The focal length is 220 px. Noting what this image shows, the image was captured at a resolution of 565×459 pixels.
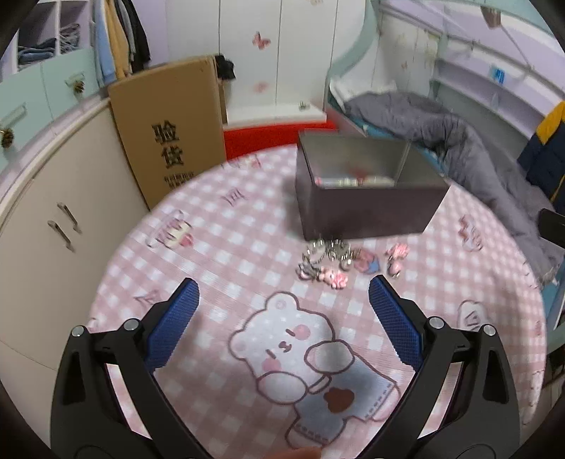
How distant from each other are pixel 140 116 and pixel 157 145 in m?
0.15

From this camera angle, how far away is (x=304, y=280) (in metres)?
0.17

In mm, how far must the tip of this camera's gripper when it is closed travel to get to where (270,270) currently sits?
53

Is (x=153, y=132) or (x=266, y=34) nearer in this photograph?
(x=153, y=132)

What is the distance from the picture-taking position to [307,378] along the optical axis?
4.69 inches

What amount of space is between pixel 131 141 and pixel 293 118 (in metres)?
0.93

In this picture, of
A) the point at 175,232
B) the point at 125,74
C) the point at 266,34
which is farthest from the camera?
the point at 266,34

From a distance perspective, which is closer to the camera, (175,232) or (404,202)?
(404,202)

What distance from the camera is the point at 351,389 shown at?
0.11 meters

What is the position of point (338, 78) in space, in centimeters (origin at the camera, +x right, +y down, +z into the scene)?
(40.3, -103.1, 133.2)

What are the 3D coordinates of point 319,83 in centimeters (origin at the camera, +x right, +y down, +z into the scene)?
(25.7, -98.9, 137.5)

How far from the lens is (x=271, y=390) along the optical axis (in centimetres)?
11.3

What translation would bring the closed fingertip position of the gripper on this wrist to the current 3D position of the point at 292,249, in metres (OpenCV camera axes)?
(0.008, -0.007, 0.066)

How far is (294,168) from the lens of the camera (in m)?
0.28

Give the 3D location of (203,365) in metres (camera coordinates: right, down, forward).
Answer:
(-0.057, 0.105, 0.121)

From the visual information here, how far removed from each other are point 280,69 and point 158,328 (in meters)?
1.59

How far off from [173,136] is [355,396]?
941 millimetres

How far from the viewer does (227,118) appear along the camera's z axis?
4.013 ft

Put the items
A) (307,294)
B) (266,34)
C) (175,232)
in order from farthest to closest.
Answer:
(266,34), (175,232), (307,294)

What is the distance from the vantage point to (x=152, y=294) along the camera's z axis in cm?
15.5

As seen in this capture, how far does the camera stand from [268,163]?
0.29m

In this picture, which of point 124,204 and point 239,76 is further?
point 239,76

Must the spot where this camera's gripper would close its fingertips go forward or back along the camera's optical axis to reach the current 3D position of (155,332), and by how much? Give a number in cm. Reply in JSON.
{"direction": "back", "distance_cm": 6.7}

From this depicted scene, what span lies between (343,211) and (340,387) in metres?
0.14

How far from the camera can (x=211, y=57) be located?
2.141 ft

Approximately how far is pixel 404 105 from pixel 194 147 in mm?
1294

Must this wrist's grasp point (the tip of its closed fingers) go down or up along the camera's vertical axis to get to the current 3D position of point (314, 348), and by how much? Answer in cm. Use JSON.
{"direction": "down", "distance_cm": 5.8}
